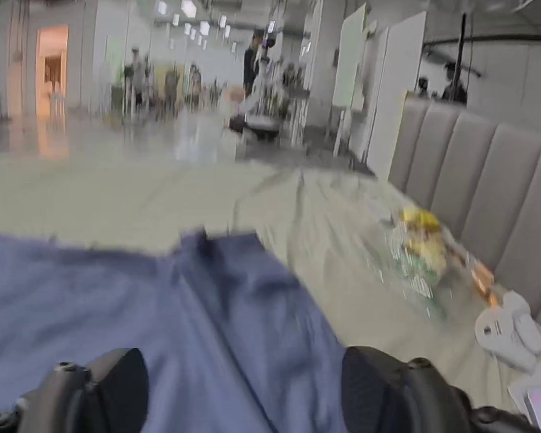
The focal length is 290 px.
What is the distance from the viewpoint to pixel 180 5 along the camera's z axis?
571.4 cm

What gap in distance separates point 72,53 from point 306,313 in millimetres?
7950

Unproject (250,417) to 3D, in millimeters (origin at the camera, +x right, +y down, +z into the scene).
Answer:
(-16, 201, 238)

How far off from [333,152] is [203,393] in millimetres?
3918

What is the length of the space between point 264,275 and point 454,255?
0.369m

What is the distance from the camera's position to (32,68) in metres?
4.819

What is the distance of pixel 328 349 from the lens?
0.333m

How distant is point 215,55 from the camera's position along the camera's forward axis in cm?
642.2

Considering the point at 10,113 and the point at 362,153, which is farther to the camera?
the point at 10,113

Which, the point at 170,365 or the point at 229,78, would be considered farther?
the point at 229,78

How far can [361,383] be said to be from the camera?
72 millimetres

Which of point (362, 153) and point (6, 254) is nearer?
point (6, 254)

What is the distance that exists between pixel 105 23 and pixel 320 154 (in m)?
6.362

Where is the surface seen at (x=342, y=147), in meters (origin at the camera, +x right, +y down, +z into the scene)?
(1.128, -1.072, 4.284)

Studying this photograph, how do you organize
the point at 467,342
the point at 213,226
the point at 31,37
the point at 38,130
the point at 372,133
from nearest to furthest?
the point at 467,342
the point at 213,226
the point at 372,133
the point at 38,130
the point at 31,37

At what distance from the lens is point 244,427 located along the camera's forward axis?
0.229 meters

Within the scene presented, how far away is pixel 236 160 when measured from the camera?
3035 millimetres

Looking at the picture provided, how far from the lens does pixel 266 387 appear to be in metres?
0.277

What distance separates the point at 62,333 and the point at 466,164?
928mm

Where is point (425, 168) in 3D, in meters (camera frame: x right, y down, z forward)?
(0.509, -0.159, 0.846)

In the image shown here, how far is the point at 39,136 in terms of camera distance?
3.625m

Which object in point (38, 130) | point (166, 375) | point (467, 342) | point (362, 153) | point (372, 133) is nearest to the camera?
point (166, 375)

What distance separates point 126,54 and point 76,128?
2944 millimetres
